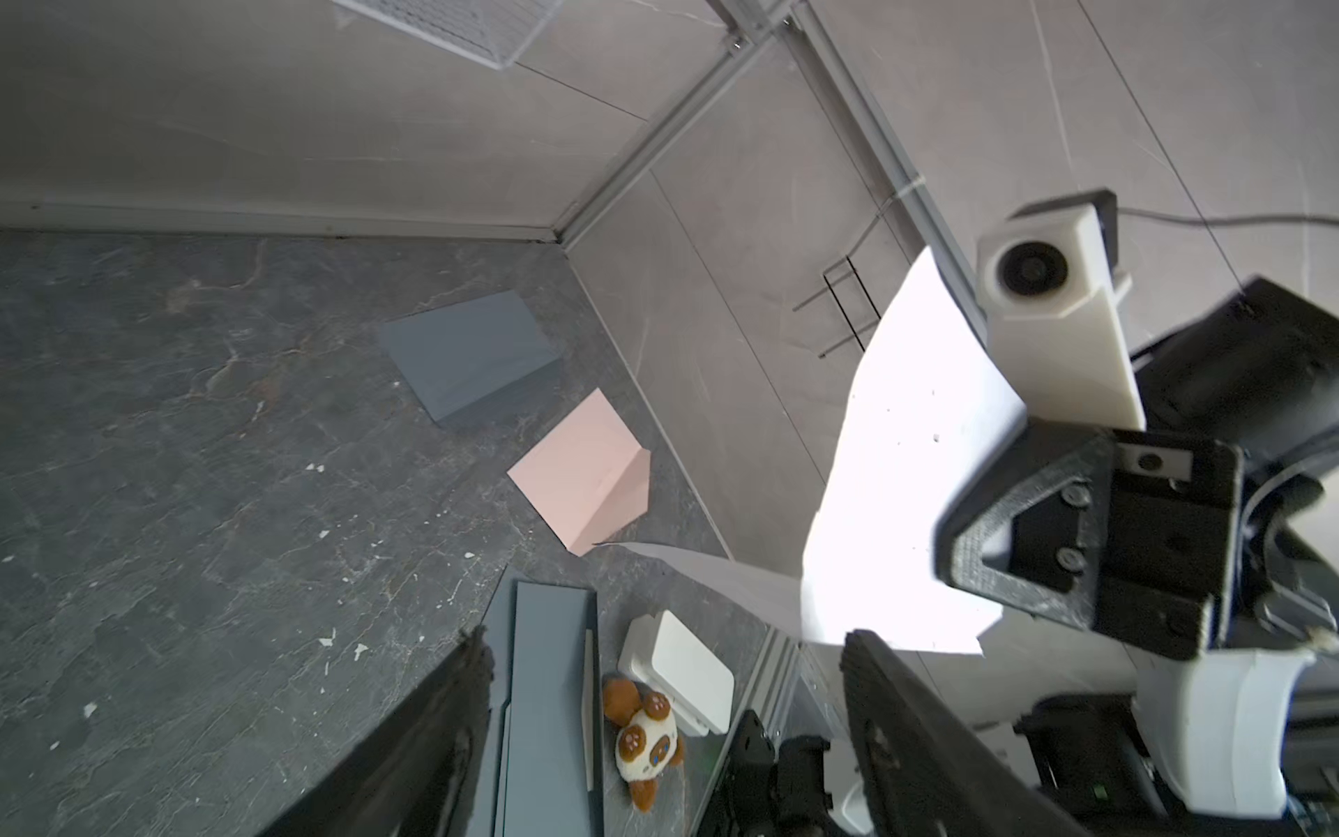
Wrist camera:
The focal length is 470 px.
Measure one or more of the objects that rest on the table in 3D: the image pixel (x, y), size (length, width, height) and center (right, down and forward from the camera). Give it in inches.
- pink folded paper: [588, 478], [7.2, 6.0, 0.9], [-3.8, 2.5, 24.5] in

